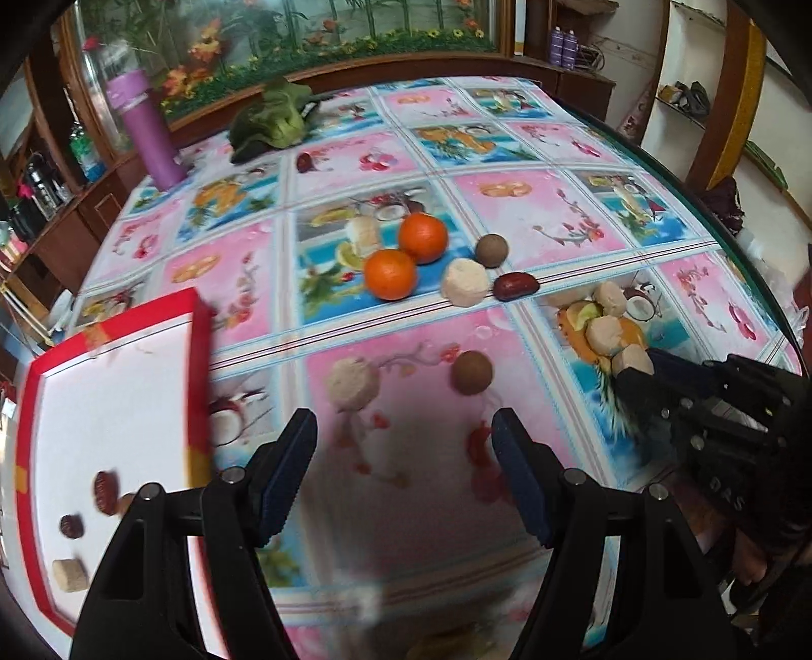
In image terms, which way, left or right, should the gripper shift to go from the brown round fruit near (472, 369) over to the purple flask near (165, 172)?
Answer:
left
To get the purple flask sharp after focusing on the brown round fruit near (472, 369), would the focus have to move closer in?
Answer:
no
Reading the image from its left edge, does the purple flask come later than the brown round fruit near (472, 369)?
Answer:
no
